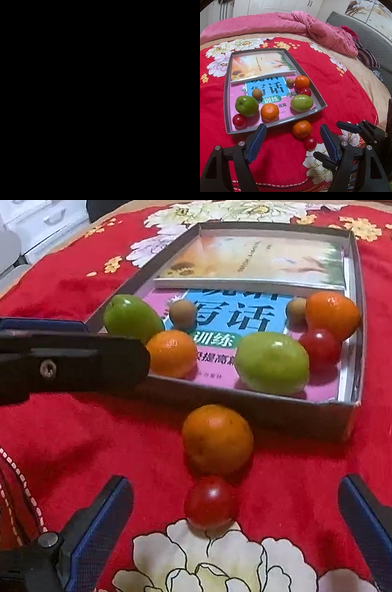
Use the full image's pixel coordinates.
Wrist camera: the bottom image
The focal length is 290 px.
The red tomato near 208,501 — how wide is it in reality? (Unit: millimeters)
Somewhere near 28 mm.
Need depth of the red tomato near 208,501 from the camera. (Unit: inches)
About 5.8 in.
